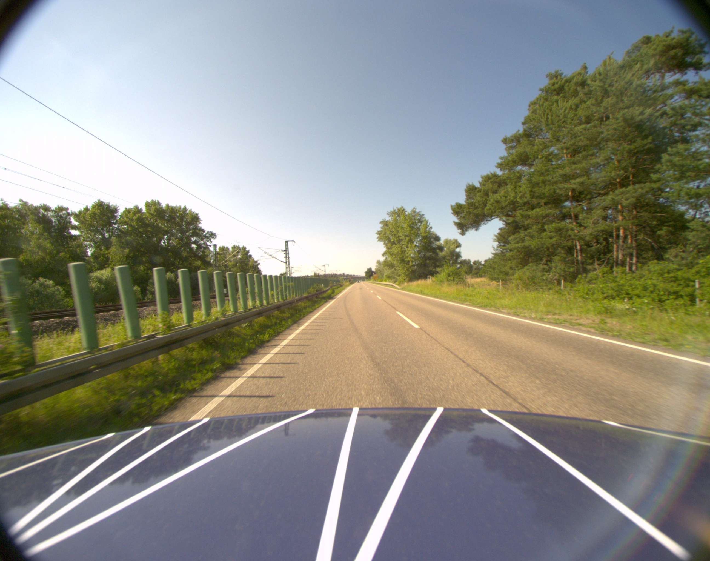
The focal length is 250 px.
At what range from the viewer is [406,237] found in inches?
2516

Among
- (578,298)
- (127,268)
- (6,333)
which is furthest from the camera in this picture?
(127,268)

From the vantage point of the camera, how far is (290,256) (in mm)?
45373

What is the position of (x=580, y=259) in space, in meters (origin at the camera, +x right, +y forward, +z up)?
(12.76, 14.19, 1.35)

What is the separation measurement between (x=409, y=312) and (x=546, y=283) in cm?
982

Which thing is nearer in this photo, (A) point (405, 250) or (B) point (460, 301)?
(B) point (460, 301)

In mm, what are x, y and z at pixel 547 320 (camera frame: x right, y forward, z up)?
(7028, 9155, -1350)

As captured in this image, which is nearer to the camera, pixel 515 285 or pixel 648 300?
pixel 648 300

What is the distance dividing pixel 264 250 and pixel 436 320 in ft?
133

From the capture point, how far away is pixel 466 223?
23443 mm

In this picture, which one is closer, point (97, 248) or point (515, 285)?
point (515, 285)

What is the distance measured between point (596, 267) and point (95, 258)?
8250 centimetres

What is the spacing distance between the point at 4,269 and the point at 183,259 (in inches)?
1064

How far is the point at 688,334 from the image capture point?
6.06 metres

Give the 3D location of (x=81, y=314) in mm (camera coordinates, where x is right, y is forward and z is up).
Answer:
(-3644, 3306, -419)

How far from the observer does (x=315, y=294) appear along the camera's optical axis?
19.0 metres

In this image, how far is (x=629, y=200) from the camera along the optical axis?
10.9 meters

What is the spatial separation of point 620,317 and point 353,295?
19.7 meters

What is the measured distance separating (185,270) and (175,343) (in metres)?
71.9

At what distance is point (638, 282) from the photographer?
9.33m

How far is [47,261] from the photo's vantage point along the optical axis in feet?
122

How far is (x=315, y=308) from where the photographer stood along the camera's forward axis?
577 inches

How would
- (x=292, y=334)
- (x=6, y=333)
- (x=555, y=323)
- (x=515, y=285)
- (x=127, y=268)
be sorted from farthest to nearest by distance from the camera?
1. (x=127, y=268)
2. (x=515, y=285)
3. (x=555, y=323)
4. (x=292, y=334)
5. (x=6, y=333)
